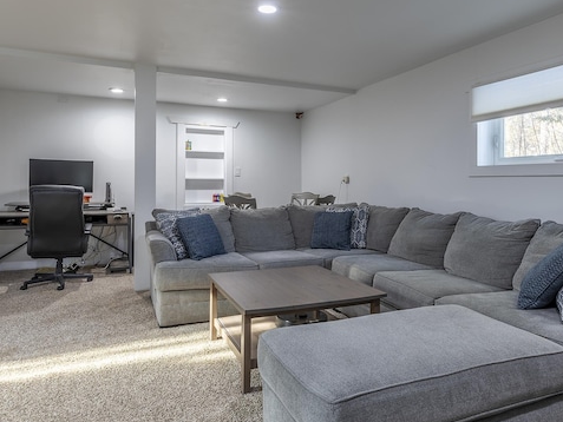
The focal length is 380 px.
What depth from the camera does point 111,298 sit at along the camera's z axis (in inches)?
137

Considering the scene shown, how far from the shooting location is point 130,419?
170 cm

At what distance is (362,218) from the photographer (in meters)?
4.00

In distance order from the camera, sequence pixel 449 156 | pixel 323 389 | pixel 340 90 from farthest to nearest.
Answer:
pixel 340 90 > pixel 449 156 > pixel 323 389

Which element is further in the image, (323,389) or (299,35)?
(299,35)

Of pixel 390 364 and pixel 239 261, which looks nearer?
pixel 390 364

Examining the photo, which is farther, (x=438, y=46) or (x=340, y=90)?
(x=340, y=90)

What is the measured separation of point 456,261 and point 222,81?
119 inches

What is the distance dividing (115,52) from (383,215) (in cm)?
301

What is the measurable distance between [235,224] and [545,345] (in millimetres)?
2703

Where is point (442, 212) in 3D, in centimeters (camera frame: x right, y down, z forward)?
(151, 2, 378)

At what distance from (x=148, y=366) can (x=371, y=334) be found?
1.41 m

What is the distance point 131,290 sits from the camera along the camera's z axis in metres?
3.76

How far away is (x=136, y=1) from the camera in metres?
2.45

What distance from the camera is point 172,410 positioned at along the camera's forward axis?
1.79 meters

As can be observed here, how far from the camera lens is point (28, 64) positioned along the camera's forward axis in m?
3.49

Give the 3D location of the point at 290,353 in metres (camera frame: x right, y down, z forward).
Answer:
(0.03, 0.53, 1.42)

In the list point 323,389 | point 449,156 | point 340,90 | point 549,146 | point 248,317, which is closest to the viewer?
point 323,389

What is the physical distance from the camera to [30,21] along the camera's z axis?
268 centimetres

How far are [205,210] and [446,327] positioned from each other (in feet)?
8.90

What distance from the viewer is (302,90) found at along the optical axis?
4.71 meters

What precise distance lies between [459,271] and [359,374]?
6.29ft

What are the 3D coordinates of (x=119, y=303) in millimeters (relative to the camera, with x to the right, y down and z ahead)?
(-1485, 849, 3337)
